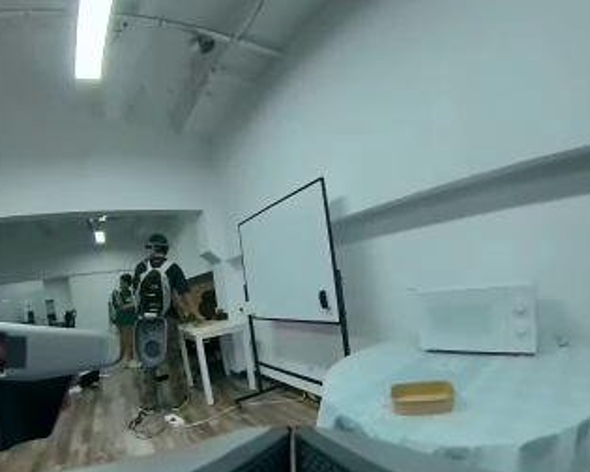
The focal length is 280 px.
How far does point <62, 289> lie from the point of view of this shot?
14.7 ft

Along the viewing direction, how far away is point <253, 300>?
8.0 ft

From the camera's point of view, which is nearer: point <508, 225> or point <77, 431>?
Point <508, 225>

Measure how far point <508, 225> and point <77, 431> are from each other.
11.7 ft

